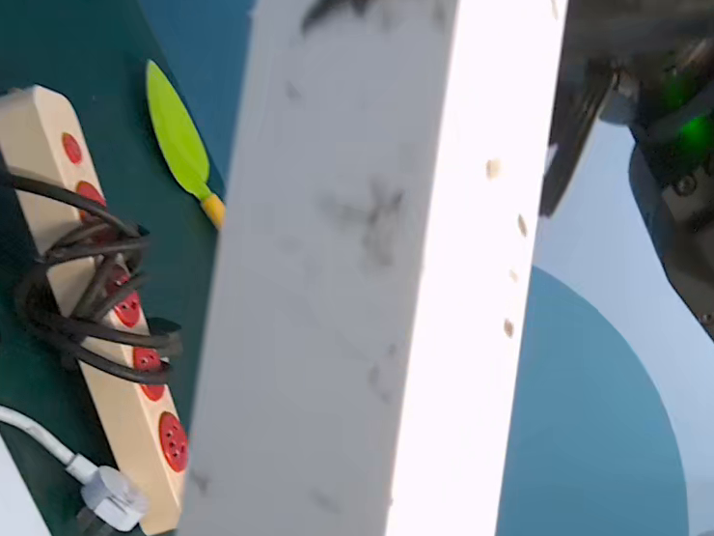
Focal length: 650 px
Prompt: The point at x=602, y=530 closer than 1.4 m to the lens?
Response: yes

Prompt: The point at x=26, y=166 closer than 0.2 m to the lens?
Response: no

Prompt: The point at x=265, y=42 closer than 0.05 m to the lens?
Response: no

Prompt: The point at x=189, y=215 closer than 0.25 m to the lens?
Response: no

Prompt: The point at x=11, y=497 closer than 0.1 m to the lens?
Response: no

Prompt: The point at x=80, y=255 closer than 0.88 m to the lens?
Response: yes

